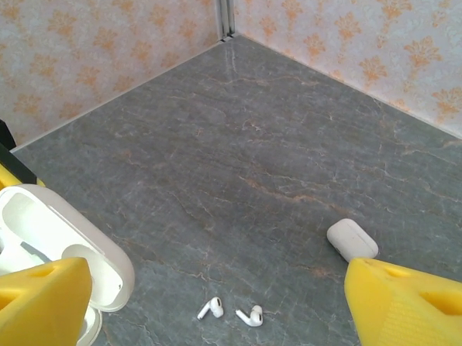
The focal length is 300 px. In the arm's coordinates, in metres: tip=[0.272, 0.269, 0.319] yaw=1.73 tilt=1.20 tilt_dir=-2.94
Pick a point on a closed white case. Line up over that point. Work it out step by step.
Closed white case: at (352, 238)
Spot straight below the gripper: below the picture
Offset right in the picture ≈ 0.140 m
Offset up in the picture ≈ 0.148 m
Picture right, in the arm's axes = (cos(yaw), sin(yaw)) = (cos(1.73), sin(1.73)) = (-0.159, 0.987)
Picture up, in the arm's axes = (-sin(yaw), cos(yaw)) = (-0.987, -0.159)
Move = offset right * picture right + offset up * picture up = 0.140 * (-0.159, 0.987) + 0.148 * (-0.987, -0.159) = (-0.168, 0.115) m
Goal = tip + move = (0.272, 0.269) + (-0.168, 0.115) = (0.104, 0.384) m
Length of the move = sqrt((-0.168)^2 + 0.115^2) = 0.204 m
Lined up before moving (within 0.02 m)? 0.204 >= 0.02, so no
